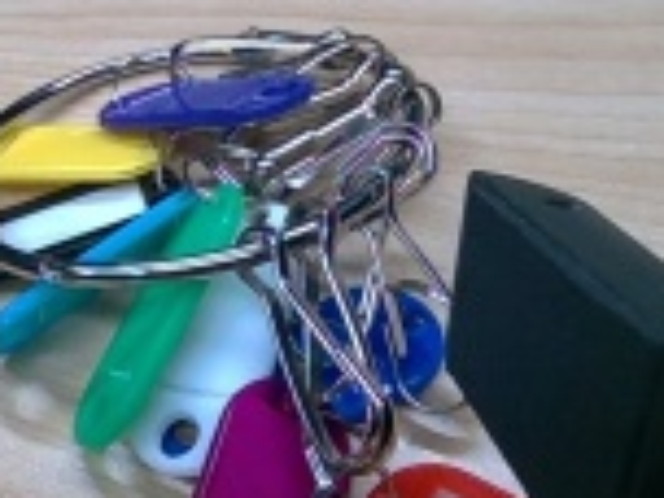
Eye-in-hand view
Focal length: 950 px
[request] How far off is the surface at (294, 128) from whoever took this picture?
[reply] 0.172 meters
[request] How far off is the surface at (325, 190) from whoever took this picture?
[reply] 0.154 meters
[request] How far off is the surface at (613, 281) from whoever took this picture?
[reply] 0.085 meters
